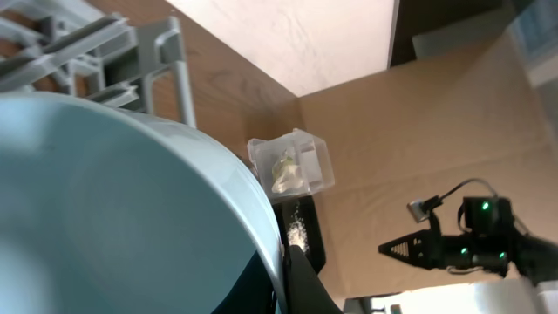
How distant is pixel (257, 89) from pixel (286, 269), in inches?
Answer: 26.7 inches
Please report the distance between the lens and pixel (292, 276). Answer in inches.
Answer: 2.7 inches
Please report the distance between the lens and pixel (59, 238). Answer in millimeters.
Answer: 118 millimeters
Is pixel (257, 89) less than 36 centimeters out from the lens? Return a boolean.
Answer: false
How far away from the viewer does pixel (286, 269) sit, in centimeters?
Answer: 7.5 centimeters
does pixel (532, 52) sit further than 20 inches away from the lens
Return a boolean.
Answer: true
